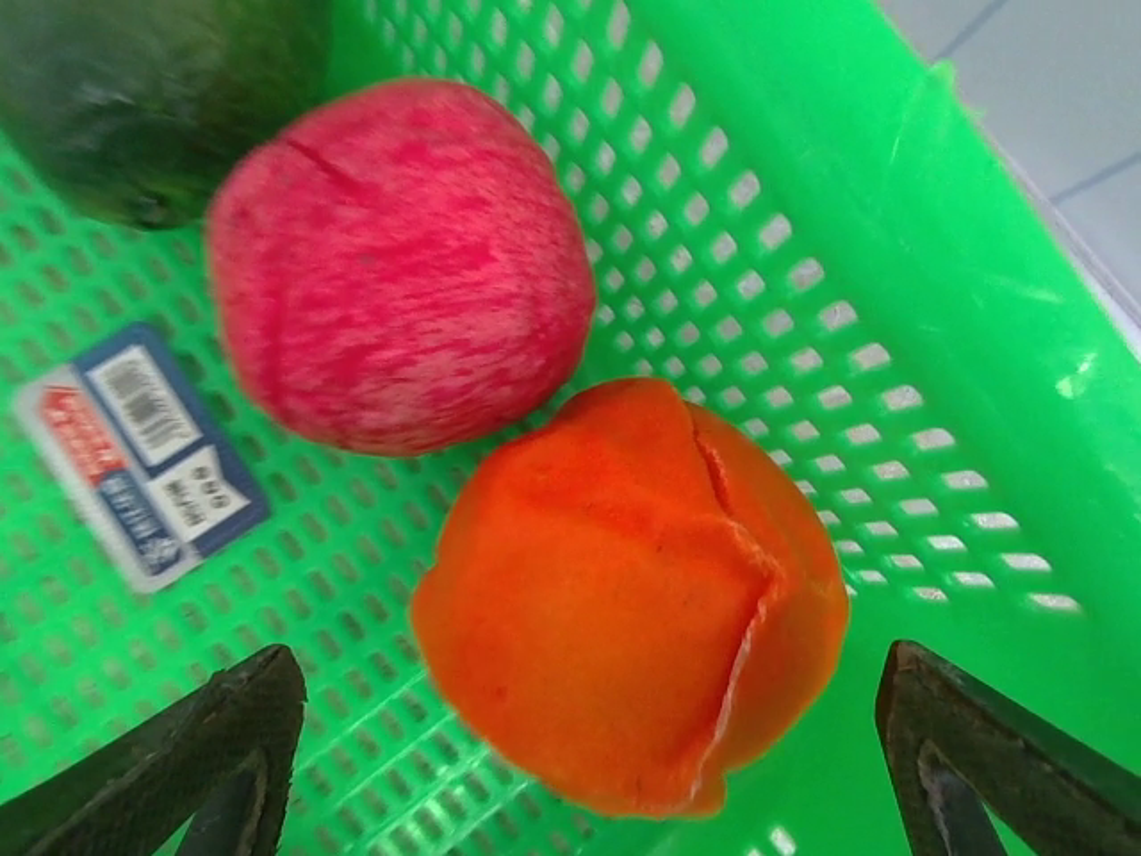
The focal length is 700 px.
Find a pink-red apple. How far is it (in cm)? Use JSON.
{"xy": [402, 268], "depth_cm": 10.2}
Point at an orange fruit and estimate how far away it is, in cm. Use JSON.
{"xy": [633, 591], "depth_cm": 10.2}
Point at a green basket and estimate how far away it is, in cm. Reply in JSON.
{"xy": [892, 268], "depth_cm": 8.5}
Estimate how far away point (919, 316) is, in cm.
8.6
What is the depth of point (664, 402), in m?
0.122
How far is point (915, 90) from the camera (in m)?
0.079
